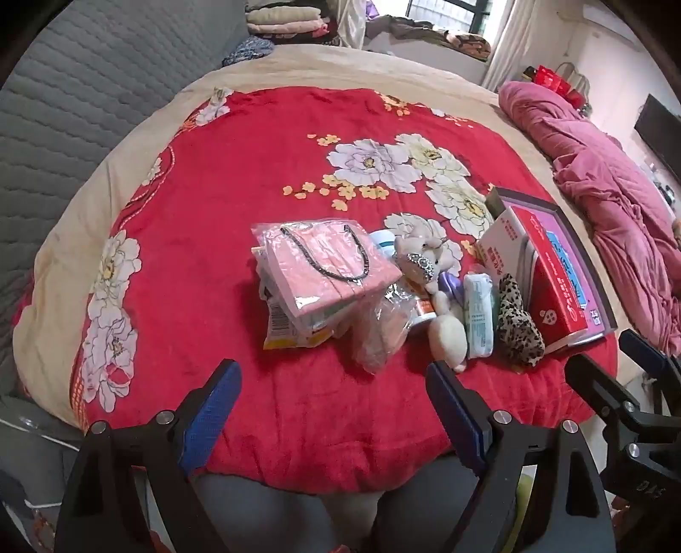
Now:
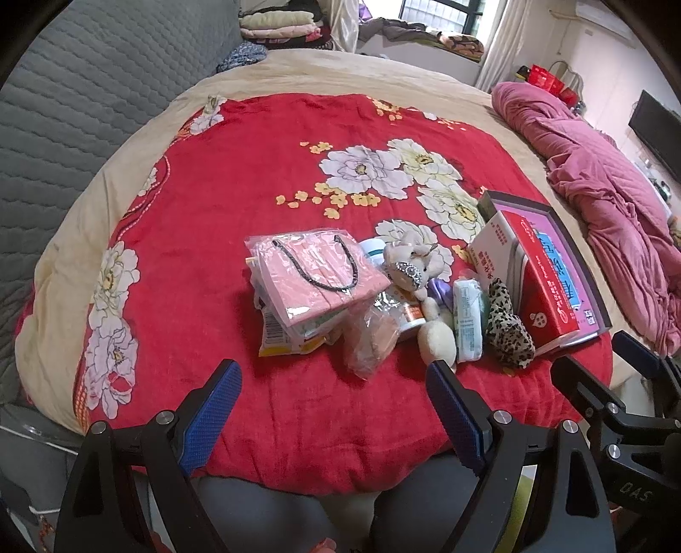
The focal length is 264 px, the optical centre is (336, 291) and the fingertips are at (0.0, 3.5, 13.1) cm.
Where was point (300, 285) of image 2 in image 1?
[309, 274]
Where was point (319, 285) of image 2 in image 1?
[329, 274]
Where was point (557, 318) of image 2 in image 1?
[567, 315]
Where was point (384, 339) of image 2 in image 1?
[394, 333]
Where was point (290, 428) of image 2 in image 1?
[294, 424]
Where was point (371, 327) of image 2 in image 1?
[382, 320]
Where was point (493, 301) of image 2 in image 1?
[503, 297]
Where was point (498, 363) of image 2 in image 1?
[507, 360]
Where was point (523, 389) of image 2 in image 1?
[531, 387]
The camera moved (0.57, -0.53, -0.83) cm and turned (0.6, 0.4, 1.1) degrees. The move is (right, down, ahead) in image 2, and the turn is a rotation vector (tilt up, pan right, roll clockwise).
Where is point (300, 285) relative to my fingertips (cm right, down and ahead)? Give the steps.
Match in image 1: (309, 274)
Lens distortion: small
Corrected for the turn = (309, 274) rotated by (-0.6, -0.4, -1.1) degrees = (307, 277)
Parallax in y = 277 - 285 = -8 px, too small to triangulate
Depth ≈ 19.1 cm
Right of the camera = (x - centre x) * depth / focal length = (300 - 336) * 19.1 / 264 = -2.6 cm
Down from the camera = (y - centre y) * depth / focal length = (285 - 291) * 19.1 / 264 = -0.4 cm
Offset = (right, down, depth) - fingertips = (-2.6, -0.4, 19.1) - (0.0, 3.5, 13.1) = (-2.6, -3.9, 6.0) cm
Between the fingers? no
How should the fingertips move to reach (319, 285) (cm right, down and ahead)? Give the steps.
Match in image 1: (329, 274)
Lens distortion: small
Corrected for the turn = (329, 274) rotated by (-0.6, -0.4, -1.1) degrees = (327, 277)
Parallax in x = 327 - 319 = 8 px, too small to triangulate
Depth ≈ 19.6 cm
Right of the camera = (x - centre x) * depth / focal length = (319 - 336) * 19.6 / 264 = -1.3 cm
Down from the camera = (y - centre y) * depth / focal length = (285 - 291) * 19.6 / 264 = -0.4 cm
Offset = (right, down, depth) - fingertips = (-1.3, -0.4, 19.6) - (0.0, 3.5, 13.1) = (-1.3, -3.9, 6.5) cm
Between the fingers? no
